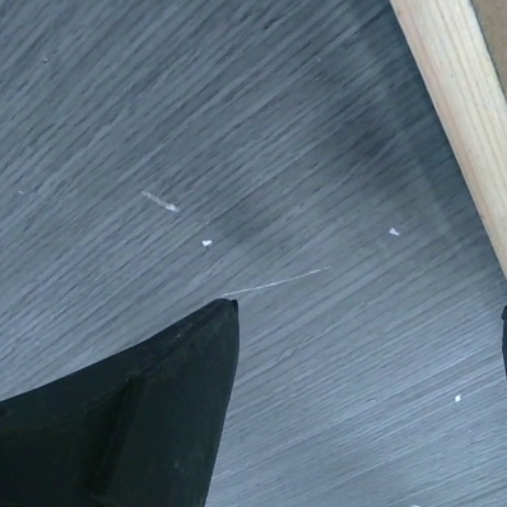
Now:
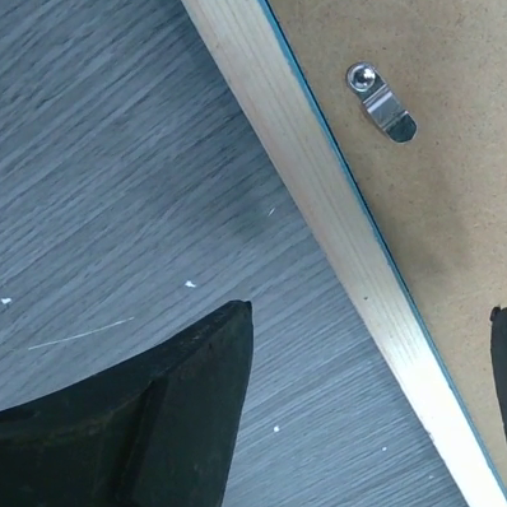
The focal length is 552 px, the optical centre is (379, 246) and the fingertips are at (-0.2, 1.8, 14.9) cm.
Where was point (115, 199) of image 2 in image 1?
[329, 133]
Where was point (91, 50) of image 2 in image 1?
out of view
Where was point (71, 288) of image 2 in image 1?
[272, 232]
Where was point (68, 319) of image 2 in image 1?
[264, 265]
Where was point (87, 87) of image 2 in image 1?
[319, 3]
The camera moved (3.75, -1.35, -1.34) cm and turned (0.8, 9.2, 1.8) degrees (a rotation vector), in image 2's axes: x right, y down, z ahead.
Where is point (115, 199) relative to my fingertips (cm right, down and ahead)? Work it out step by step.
In image 1: (329, 133)
Lens distortion: small
Corrected for the turn = (329, 133) rotated by (-0.8, -9.2, -1.8) degrees = (234, 141)
Disparity in x = 234 - 115 = 119 px
Pixels from centre = 234 - 379 = -145 px
Depth = (focal length * move right - pixels from centre * move ahead) / disparity = (552 * 3.75 - (-145) * (-1.34)) / 119 = (2070 - 194.3) / 119 = 1875.7 / 119 = 15.8 cm
Right of the camera = (x - centre x) * depth / focal length = (115 - 379) * 15.8 / 552 = -7.6 cm
Down from the camera = (y - centre y) * depth / focal length = (199 - 246) * 15.8 / 552 = -1.3 cm
Offset = (right, down, depth) - fingertips = (-7.6, -1.3, 15.8) - (-0.2, 1.8, 14.9) = (-7.4, -3.1, 0.9) cm
Would closing now pinch that exact spot? no
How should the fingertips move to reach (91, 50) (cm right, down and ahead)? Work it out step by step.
In image 1: out of view, so can't triangulate
Estimated depth ≈ 13.3 cm
Right of the camera = (x - centre x) * depth / focal length = (91 - 379) * 13.3 / 552 = -6.9 cm
Down from the camera = (y - centre y) * depth / focal length = (50 - 246) * 13.3 / 552 = -4.7 cm
Offset = (right, down, depth) - fingertips = (-6.9, -4.7, 13.3) - (-0.2, 1.8, 14.9) = (-6.7, -6.5, -1.6) cm
Would closing now pinch that exact spot? no
